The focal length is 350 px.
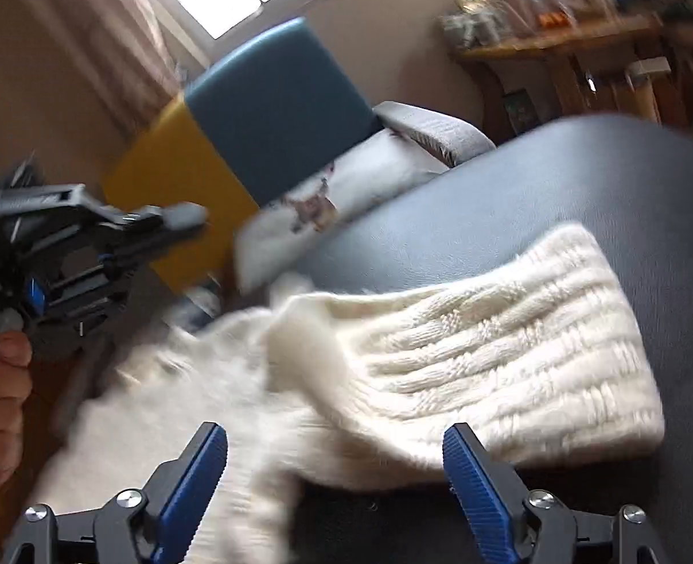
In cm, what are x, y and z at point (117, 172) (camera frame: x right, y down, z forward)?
(-64.8, -33.9, 83.1)

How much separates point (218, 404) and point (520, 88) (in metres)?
1.164

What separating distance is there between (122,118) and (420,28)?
1.002 metres

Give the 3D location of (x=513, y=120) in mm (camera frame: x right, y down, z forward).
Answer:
(542, -539, 981)

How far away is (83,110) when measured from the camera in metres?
0.884

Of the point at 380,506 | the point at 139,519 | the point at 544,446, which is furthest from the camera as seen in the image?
the point at 380,506

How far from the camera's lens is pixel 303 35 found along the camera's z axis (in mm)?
749

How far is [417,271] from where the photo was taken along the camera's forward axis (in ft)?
0.889

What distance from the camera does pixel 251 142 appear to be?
84.4cm

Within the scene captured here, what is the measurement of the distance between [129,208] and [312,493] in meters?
0.999

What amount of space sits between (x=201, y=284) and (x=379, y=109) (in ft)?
2.189

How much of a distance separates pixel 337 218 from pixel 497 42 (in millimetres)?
732

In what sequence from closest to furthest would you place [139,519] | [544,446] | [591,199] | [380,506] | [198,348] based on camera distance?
[139,519] → [544,446] → [380,506] → [591,199] → [198,348]

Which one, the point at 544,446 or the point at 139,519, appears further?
the point at 544,446

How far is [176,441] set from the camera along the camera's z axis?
24.8cm

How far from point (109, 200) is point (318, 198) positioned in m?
0.665

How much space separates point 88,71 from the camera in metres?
0.712

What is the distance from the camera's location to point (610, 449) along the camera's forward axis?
8.8cm

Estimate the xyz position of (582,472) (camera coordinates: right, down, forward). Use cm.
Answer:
(10.1, 7.5, 10.7)

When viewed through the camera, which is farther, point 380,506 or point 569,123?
point 569,123

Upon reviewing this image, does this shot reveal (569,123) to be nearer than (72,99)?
Yes

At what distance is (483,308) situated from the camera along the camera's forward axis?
0.536 ft

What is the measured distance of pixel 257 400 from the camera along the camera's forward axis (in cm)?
22.0
